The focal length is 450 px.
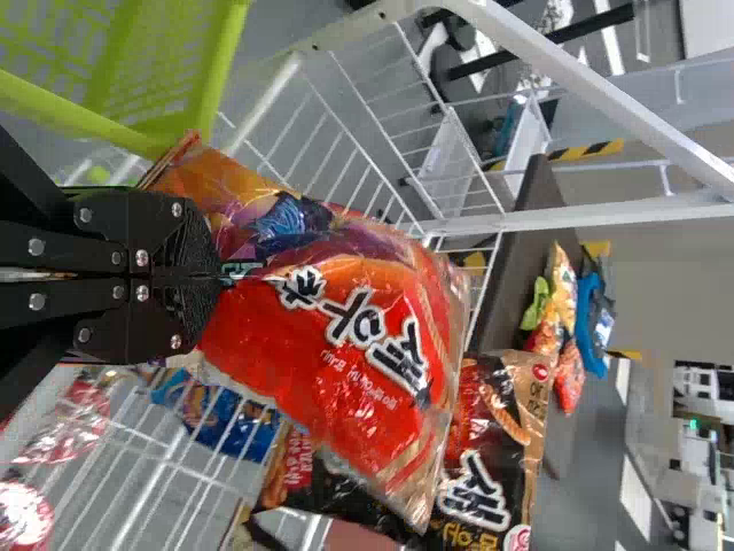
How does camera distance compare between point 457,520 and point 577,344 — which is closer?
point 457,520

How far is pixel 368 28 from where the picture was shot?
35.7cm

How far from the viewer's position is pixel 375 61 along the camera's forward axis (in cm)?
193.1

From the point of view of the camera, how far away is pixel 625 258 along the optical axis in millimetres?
1789

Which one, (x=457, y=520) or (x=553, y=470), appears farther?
(x=553, y=470)

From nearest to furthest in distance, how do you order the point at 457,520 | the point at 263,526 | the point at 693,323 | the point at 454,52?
the point at 457,520, the point at 263,526, the point at 693,323, the point at 454,52

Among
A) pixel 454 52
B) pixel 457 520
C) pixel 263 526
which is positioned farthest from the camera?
pixel 454 52

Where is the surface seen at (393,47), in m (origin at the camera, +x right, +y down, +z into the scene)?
(0.098, -1.018, 2.028)

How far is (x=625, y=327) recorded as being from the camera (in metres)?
2.062

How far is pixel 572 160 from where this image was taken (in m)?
2.016

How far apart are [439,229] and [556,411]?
3.581ft

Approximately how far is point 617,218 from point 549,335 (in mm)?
812

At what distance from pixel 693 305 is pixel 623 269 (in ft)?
1.004

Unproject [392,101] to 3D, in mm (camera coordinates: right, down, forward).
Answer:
(94, -784, 2061)

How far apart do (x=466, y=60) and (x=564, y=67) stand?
246.6 cm

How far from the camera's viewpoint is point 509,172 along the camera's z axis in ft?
5.717

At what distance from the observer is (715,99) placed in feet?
5.789

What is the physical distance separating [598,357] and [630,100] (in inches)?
54.04

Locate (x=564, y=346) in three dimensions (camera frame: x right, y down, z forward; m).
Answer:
(0.586, 0.224, 1.372)

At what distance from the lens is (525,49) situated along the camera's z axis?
321mm

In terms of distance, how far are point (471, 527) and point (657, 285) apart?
185.1 cm

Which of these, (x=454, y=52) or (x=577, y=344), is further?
(x=454, y=52)

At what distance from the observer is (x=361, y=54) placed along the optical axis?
186.1cm
